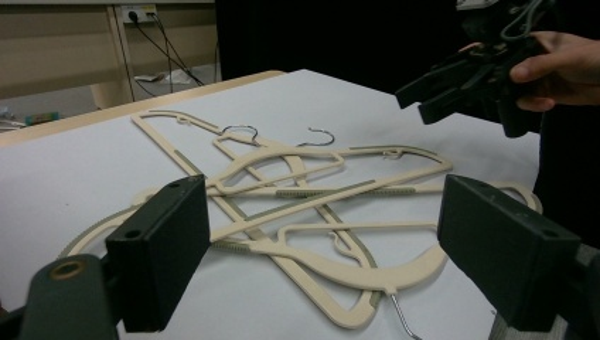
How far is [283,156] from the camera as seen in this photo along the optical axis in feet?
1.256

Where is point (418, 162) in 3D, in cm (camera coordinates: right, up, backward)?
(15.5, 1.1, -40.5)

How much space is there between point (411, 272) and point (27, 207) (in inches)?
13.41

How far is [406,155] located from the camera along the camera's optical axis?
1.377 feet

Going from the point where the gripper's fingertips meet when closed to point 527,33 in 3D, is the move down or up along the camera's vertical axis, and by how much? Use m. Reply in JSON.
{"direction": "up", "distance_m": 0.143}

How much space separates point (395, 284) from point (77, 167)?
34.4 centimetres

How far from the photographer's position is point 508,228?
0.239 feet

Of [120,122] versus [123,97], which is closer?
[120,122]

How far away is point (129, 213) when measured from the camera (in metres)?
0.276

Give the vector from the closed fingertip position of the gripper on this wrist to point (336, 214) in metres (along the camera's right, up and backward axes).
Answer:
(0.025, -0.036, -0.187)

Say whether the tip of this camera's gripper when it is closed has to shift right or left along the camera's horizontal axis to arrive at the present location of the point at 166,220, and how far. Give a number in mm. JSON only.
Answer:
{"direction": "left", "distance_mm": 41}

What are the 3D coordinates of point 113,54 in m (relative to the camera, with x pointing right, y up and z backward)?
(-0.923, 0.573, -1.510)

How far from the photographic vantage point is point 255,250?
250 millimetres

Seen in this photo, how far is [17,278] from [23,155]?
19.6cm

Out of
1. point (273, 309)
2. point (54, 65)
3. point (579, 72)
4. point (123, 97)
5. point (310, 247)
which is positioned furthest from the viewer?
point (123, 97)

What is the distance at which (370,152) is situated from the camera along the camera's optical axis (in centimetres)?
41.5

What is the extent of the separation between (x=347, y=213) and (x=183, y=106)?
333mm

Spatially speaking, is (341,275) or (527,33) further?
(527,33)

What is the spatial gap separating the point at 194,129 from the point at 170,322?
0.939 feet

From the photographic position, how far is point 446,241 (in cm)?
9.8

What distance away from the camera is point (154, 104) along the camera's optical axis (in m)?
0.549

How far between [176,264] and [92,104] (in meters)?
2.405

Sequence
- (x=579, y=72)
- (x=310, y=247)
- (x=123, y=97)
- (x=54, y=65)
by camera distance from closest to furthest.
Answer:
(x=310, y=247)
(x=579, y=72)
(x=54, y=65)
(x=123, y=97)

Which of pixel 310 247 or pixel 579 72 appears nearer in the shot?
pixel 310 247

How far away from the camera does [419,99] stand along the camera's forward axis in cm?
37.5

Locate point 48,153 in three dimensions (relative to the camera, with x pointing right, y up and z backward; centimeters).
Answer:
(-29.1, 1.9, -35.2)

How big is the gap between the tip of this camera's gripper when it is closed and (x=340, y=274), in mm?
144
